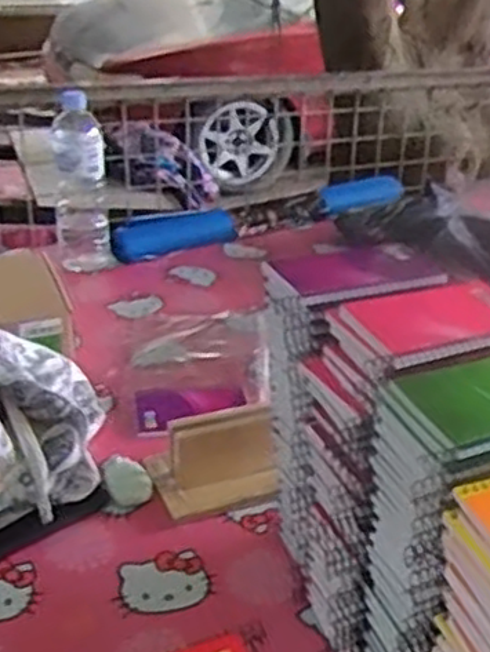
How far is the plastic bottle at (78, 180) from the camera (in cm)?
135.3
